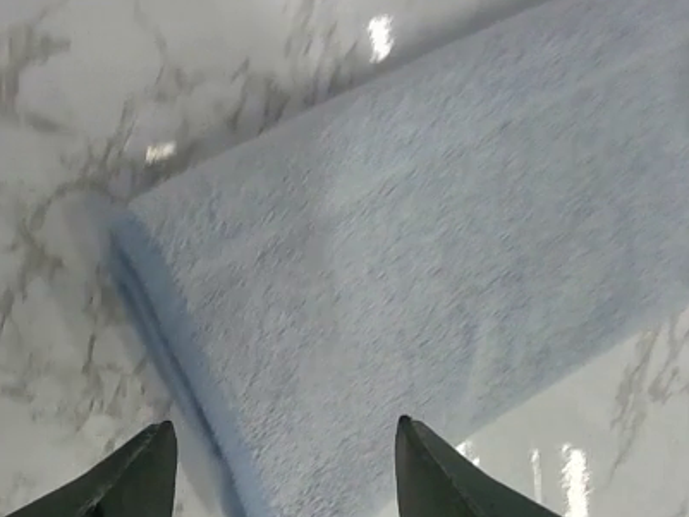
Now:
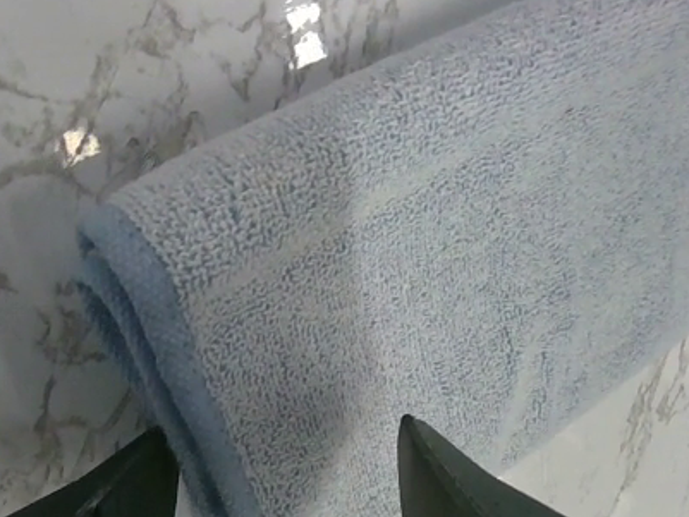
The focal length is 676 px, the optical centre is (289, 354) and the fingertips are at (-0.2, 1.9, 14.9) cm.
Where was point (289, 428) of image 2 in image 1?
[265, 375]
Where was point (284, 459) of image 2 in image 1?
[260, 399]
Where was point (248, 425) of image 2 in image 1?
[229, 370]
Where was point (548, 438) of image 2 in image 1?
[517, 404]
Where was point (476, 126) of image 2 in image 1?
[413, 143]
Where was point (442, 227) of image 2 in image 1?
[394, 223]
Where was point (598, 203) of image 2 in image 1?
[546, 199]
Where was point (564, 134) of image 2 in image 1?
[503, 144]
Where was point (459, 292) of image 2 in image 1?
[415, 275]
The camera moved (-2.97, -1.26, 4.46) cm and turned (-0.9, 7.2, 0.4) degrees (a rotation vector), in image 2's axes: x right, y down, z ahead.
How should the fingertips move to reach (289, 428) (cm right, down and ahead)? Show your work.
Same point in image 1: (265, 375)
Lens distortion: small
Corrected for the turn = (265, 375) rotated by (0.9, -7.2, -0.4) degrees = (179, 365)
Disparity in x = 179 - 289 = -110 px
Pixels from centre = 179 - 289 = -110 px
Depth = (focal length * move right - pixels from centre * move ahead) / disparity = (676 * (-2.97) - (-110) * 4.46) / (-110) = (-2007.72 - (-490.6)) / (-110) = -1517.12 / (-110) = 13.8 cm
Right of the camera = (x - centre x) * depth / focal length = (289 - 289) * 13.8 / 676 = 0.0 cm
Down from the camera = (y - centre y) * depth / focal length = (428 - 354) * 13.8 / 676 = 1.5 cm
Offset = (right, down, depth) - fingertips = (0.0, 1.5, 13.8) - (-0.2, 1.9, 14.9) = (0.2, -0.4, -1.1) cm
Would the fingertips close on that exact spot? maybe
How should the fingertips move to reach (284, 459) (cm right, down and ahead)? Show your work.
Same point in image 1: (260, 399)
Lens distortion: small
Corrected for the turn = (260, 399) rotated by (0.9, -7.2, -0.4) degrees = (174, 389)
Disparity in x = 174 - 284 = -110 px
Pixels from centre = 174 - 289 = -115 px
Depth = (focal length * move right - pixels from centre * move ahead) / disparity = (676 * (-2.97) - (-115) * 4.46) / (-110) = (-2007.72 - (-512.9)) / (-110) = -1494.82 / (-110) = 13.6 cm
Right of the camera = (x - centre x) * depth / focal length = (284 - 289) * 13.6 / 676 = -0.1 cm
Down from the camera = (y - centre y) * depth / focal length = (459 - 354) * 13.6 / 676 = 2.1 cm
Offset = (right, down, depth) - fingertips = (-0.1, 2.1, 13.6) - (-0.2, 1.9, 14.9) = (0.1, 0.2, -1.3) cm
Would the fingertips close on that exact spot? yes
